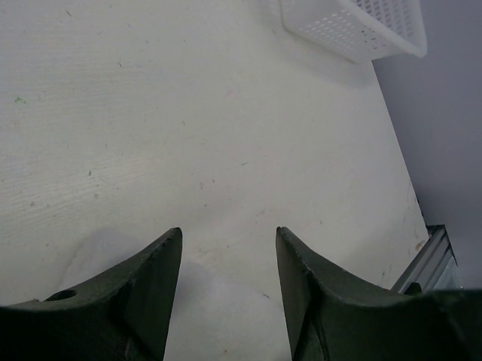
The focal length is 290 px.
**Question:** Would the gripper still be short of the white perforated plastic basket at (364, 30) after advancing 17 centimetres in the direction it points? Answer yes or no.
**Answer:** yes

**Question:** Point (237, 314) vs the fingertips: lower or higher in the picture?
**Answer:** lower

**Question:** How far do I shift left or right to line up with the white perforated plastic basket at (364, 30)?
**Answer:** 16.7 centimetres right

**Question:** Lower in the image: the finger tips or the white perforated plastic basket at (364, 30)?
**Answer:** the finger tips

